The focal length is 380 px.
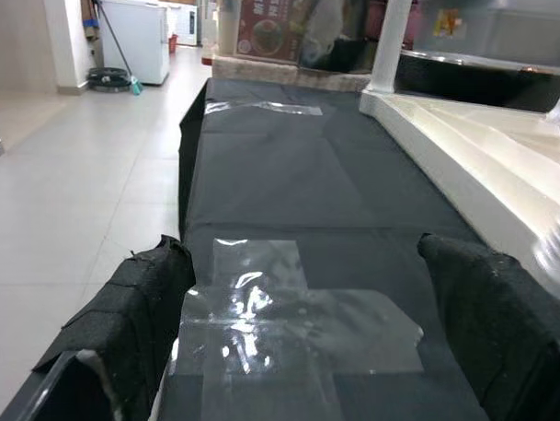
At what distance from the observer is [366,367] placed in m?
0.172

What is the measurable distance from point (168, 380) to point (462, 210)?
10.95 inches

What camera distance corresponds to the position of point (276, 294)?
0.693 feet

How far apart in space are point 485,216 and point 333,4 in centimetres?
93.7

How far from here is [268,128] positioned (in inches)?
18.86

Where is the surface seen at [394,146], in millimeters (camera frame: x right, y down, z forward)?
(144, -81, 479)

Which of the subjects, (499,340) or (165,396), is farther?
(165,396)

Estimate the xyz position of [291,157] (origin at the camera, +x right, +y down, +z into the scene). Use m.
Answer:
(0.012, -0.056, 0.403)

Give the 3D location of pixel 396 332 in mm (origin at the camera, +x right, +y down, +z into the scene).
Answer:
(60, 62, 194)

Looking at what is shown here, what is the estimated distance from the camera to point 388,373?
170mm

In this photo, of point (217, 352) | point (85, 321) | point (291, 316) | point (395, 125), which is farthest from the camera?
point (395, 125)

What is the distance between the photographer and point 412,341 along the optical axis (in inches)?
7.44

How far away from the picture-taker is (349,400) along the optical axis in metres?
0.156

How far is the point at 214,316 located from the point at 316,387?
0.061 metres

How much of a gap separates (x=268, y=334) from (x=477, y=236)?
0.664 feet

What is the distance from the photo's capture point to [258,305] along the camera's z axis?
20.1 centimetres

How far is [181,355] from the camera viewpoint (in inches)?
6.69

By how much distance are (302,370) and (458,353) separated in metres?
0.096

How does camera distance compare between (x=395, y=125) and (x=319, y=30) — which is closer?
(x=395, y=125)

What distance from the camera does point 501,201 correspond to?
0.284 meters

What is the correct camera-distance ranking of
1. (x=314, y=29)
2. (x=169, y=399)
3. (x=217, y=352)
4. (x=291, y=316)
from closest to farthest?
(x=169, y=399), (x=217, y=352), (x=291, y=316), (x=314, y=29)

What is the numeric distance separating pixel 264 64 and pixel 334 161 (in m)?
0.766

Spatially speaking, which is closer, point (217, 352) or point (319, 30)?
point (217, 352)
